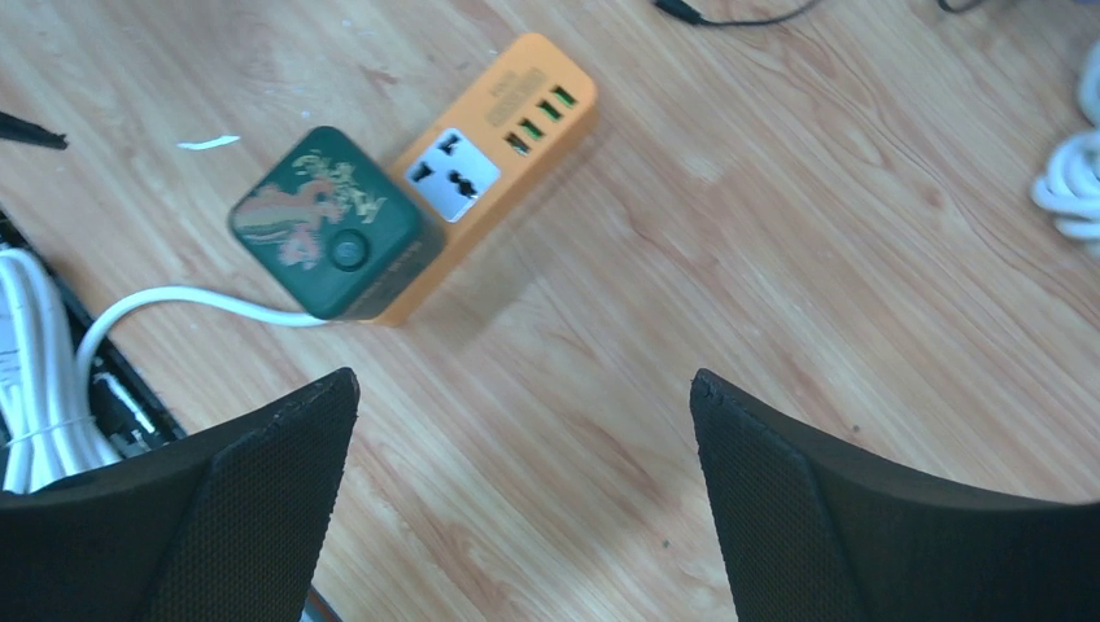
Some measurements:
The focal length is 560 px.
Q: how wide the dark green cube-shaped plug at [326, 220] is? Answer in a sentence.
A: It measures about 67 millimeters.
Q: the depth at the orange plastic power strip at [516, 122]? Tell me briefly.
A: Approximately 262 millimeters.
